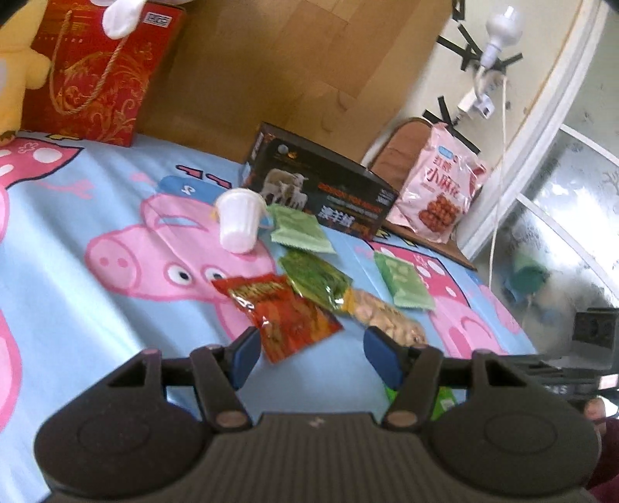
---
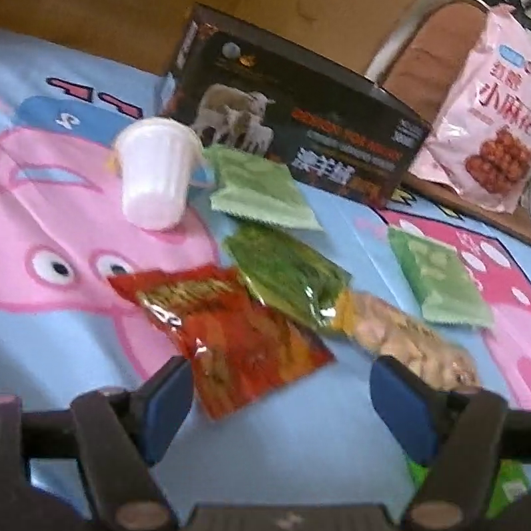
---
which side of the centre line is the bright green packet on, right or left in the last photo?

right

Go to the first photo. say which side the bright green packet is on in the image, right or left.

right

